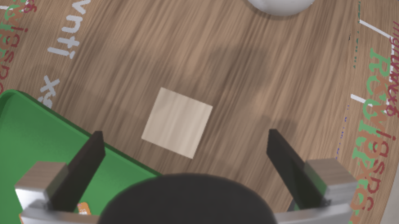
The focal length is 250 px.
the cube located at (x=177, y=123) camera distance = 16.5 cm.
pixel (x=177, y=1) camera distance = 21.0 cm.
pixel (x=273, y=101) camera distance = 20.2 cm.
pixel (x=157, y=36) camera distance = 20.8 cm.
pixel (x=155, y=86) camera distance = 20.4 cm.
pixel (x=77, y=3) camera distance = 21.4 cm.
